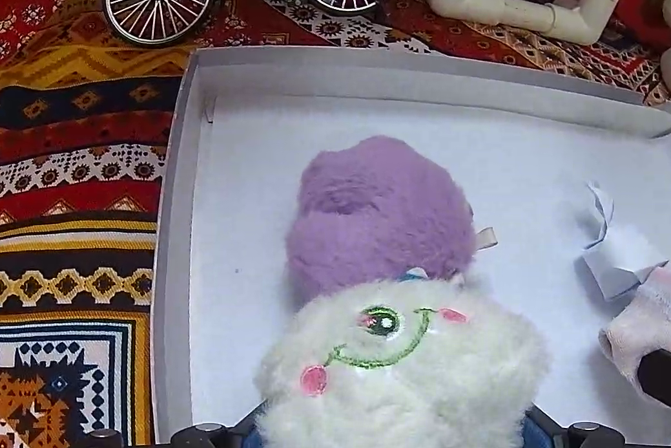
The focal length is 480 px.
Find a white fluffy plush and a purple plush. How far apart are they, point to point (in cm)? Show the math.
White fluffy plush: at (398, 389), depth ≈ 12.1 cm
Purple plush: at (378, 209), depth ≈ 17.1 cm
Offset across the image ≈ 5.4 cm
Depth offset = 17.1 - 12.1 = 5.0 cm
Total distance = √(offset across the image² + depth offset²) = √(5.4² + 5.0²) = 7.4 cm
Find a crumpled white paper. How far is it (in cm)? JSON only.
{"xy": [611, 247], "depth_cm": 20.2}
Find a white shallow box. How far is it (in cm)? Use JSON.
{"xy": [172, 240], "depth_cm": 15.2}
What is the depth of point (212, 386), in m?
0.161
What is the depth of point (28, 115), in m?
0.178
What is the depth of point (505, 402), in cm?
12.7
